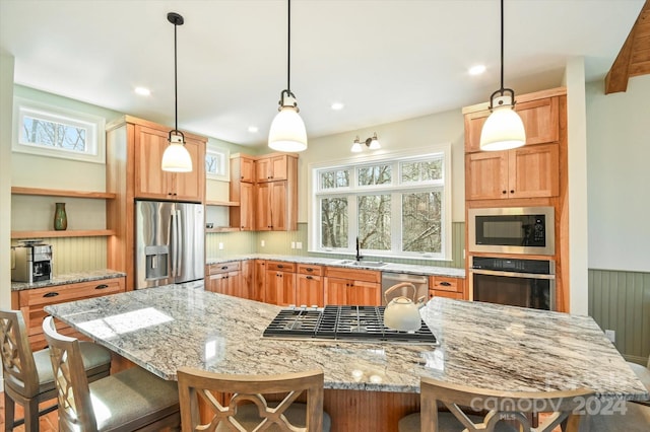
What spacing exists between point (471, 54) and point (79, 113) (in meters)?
4.20

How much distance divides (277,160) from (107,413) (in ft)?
13.9

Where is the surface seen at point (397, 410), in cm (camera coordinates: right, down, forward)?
(30, 80, 123)

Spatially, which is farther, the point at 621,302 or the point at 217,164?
the point at 217,164

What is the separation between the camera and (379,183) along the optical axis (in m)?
4.54

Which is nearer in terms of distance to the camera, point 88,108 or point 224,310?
point 224,310

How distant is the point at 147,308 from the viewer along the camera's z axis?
6.48ft

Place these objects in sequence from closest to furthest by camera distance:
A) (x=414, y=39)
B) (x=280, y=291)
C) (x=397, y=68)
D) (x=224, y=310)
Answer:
(x=224, y=310) < (x=414, y=39) < (x=397, y=68) < (x=280, y=291)

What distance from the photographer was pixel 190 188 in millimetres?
4047

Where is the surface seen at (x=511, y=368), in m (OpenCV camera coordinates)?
(0.70, 0.57, 1.13)

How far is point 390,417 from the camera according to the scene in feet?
4.04

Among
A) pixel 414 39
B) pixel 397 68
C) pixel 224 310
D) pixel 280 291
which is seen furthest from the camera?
pixel 280 291

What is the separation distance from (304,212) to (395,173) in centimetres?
169

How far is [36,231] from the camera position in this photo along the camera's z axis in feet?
10.1

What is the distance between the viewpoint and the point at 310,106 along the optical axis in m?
3.71

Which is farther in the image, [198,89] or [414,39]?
[198,89]

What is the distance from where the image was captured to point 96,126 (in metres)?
3.69

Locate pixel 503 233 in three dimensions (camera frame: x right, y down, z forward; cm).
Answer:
(176, 18, 297)

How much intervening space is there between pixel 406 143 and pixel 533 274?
2.24 meters

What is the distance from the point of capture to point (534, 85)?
10.3 feet

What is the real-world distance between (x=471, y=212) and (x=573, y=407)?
2.56 meters

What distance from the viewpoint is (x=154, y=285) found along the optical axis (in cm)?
360

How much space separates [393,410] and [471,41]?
8.50 feet
